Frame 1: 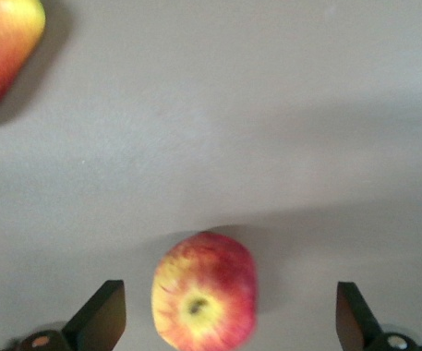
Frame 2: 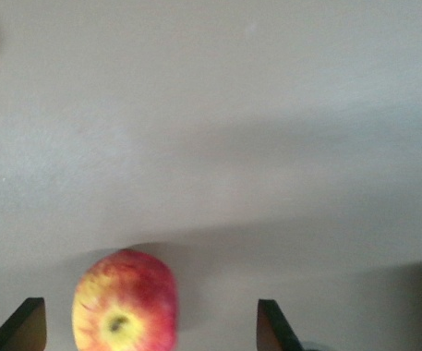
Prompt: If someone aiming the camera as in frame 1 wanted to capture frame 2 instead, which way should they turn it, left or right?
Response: right

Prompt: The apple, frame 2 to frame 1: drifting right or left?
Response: right

